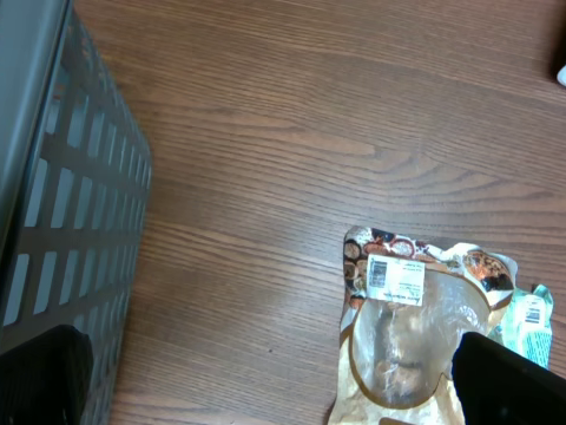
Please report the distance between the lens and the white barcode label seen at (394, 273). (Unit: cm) 34.0
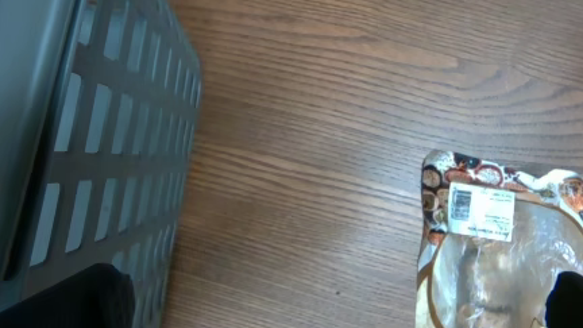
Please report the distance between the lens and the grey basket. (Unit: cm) 10.6
